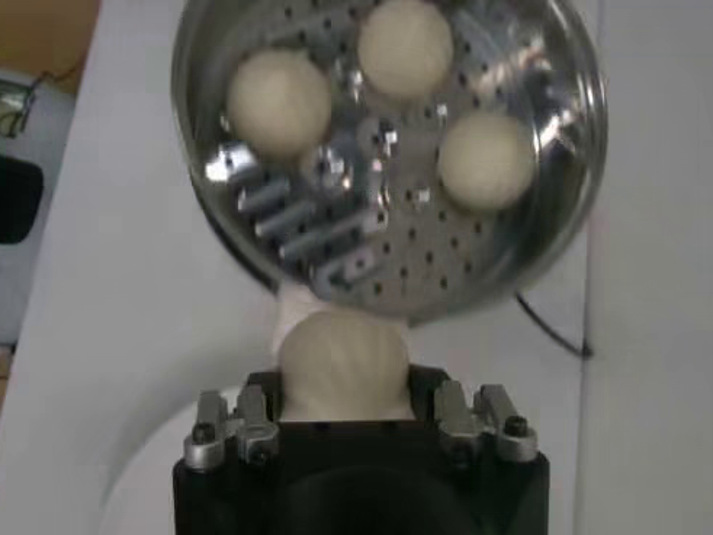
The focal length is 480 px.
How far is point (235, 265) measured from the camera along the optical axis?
497 millimetres

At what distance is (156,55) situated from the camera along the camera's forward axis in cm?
51.6

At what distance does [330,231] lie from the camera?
1.204 feet

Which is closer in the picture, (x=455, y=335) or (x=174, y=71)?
(x=174, y=71)

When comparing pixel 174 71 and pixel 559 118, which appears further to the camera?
pixel 559 118

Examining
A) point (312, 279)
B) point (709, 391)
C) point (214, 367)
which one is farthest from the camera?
point (709, 391)

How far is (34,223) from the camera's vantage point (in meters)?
0.909

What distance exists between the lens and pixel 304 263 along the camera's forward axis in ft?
1.179

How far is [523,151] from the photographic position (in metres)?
0.349

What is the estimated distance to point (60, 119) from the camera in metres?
0.967

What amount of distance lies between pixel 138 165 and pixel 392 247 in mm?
298

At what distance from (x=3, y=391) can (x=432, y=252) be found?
116.5cm

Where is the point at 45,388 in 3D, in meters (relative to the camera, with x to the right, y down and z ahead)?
(-0.298, 0.116, 0.439)

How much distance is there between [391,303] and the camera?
0.368 metres

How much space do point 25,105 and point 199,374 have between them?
89.0cm

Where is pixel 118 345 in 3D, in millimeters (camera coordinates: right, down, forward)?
(-236, 77, 460)

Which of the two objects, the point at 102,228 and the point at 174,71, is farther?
the point at 102,228

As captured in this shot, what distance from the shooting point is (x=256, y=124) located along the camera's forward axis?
0.335 meters

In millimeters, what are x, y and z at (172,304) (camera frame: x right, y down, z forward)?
(-188, 38, 477)

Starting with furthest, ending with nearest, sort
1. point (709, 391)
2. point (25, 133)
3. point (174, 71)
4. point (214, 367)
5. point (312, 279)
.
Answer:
1. point (25, 133)
2. point (709, 391)
3. point (214, 367)
4. point (312, 279)
5. point (174, 71)

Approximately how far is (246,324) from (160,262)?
0.109 metres

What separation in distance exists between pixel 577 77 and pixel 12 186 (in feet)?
3.217
